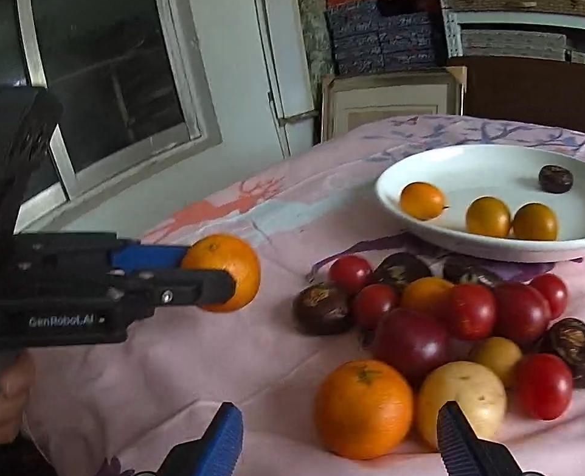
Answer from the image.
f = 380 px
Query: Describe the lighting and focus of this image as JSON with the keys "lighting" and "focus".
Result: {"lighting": "dim and soft, with dark areas at the left and in the background", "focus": "slightly soft overall, with the main objects still easy to make out"}
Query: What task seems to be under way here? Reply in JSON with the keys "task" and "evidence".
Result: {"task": "picking up and moving or sorting fruit, possibly into the white dish", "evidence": "a gripper is holding one round orange item, more are piled on the cloth, and a few are already in the dish"}
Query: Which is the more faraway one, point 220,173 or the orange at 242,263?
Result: Point 220,173.
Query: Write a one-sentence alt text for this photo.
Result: A black gripper holds a small orange fruit over a pink patterned cloth, near a pile of mixed fruit and a white dish.
